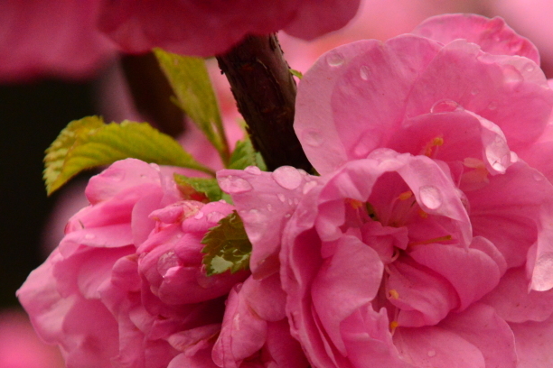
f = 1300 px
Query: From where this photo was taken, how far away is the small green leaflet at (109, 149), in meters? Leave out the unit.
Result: 0.115
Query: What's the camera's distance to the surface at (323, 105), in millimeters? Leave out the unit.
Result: 105
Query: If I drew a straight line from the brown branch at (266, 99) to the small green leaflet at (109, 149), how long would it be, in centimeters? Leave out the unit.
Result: 1.6
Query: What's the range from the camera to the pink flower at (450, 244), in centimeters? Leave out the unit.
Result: 11.0
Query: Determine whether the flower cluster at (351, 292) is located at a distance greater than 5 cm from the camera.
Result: Yes
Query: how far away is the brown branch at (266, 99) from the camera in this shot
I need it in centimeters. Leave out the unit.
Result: 10.9
